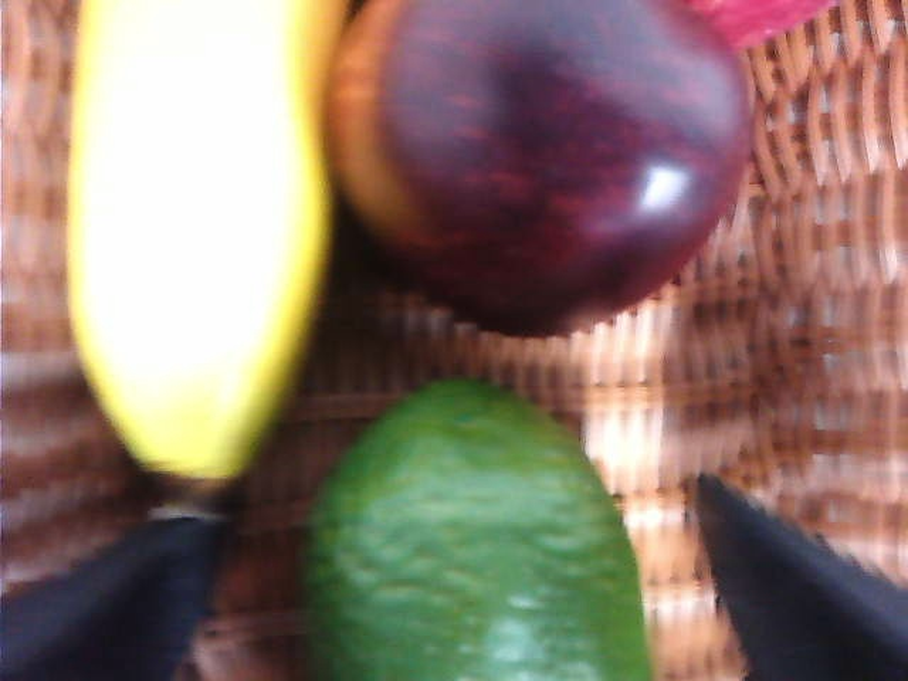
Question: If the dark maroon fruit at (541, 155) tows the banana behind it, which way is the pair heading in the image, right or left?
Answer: Right.

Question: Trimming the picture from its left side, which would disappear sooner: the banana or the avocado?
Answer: The banana.

